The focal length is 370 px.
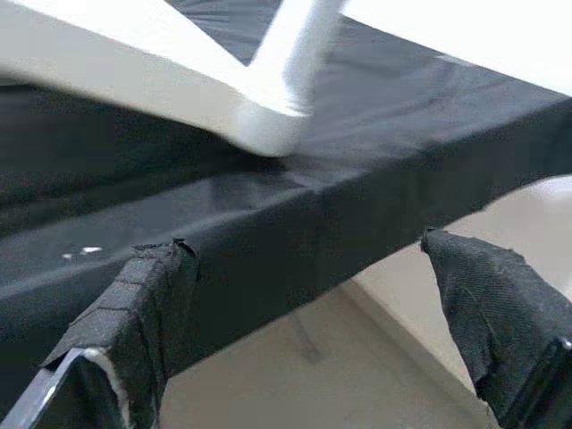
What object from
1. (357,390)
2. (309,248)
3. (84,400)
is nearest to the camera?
(84,400)

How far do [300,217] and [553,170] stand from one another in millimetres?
322

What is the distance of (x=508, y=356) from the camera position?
0.07 meters

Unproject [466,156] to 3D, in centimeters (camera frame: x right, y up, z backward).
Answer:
(14.7, 4.9, -30.5)

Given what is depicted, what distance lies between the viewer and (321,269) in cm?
26.1

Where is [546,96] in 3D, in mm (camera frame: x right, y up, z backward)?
(267, 124, -379)

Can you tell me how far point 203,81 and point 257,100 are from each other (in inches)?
1.25

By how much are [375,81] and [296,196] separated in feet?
0.75

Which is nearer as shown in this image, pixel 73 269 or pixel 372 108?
pixel 73 269

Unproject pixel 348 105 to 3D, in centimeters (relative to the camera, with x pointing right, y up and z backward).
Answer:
(5.3, 10.1, -33.8)

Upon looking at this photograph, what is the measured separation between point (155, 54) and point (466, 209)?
0.28m

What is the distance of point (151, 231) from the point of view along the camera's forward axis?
7.83 inches

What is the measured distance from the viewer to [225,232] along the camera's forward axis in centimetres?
20.6

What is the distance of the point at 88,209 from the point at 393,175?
0.661ft

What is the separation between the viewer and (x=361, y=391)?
813 mm

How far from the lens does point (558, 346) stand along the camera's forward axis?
6.1 cm

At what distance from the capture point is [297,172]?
0.25 m

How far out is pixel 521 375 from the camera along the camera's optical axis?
66 millimetres

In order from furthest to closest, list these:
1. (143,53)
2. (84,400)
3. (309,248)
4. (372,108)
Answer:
(372,108)
(309,248)
(143,53)
(84,400)

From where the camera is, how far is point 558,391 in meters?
0.06

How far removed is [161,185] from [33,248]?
76mm

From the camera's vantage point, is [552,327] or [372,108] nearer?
[552,327]

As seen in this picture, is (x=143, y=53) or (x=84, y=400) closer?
(x=84, y=400)
